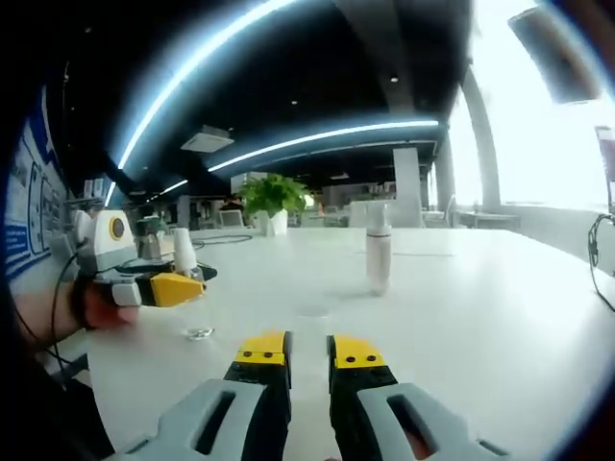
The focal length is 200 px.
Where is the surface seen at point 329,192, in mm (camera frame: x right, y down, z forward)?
(331, -1177, 5273)

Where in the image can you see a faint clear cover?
[311,312]

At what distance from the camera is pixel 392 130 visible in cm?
374.7

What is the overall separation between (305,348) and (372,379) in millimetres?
110

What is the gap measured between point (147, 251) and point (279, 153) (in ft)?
15.260

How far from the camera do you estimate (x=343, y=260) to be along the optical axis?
0.468m

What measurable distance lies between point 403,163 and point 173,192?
637.9 cm

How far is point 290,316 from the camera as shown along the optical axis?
0.223 meters

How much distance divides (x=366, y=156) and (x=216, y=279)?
17.477 feet

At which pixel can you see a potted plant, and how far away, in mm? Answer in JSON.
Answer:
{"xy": [274, 197], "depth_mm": 914}

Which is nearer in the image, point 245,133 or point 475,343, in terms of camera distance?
point 475,343

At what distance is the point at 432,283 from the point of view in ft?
0.915

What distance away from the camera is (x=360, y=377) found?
0.063m

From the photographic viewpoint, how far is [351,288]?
300 millimetres

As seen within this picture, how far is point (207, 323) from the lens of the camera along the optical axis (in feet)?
0.651

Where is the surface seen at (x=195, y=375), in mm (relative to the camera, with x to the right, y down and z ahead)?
(-96, 109, 112)

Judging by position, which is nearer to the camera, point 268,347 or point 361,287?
point 268,347

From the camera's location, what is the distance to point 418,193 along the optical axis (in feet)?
16.186
